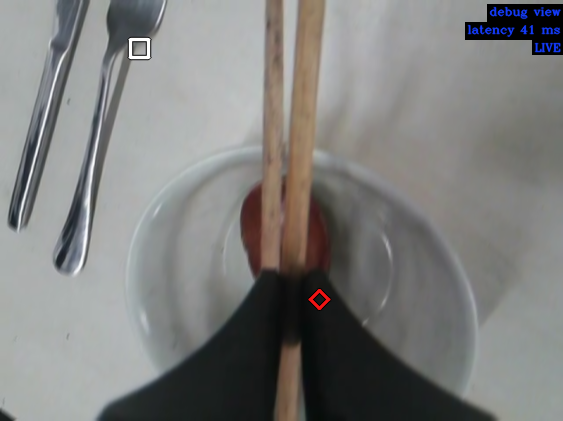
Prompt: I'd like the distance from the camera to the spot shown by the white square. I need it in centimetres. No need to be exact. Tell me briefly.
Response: It's 20 centimeters away.

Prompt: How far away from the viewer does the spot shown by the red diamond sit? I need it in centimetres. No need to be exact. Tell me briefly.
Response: 10 centimeters from the camera.

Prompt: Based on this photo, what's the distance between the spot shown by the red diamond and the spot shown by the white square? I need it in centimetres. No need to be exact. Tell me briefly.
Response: 16 centimeters

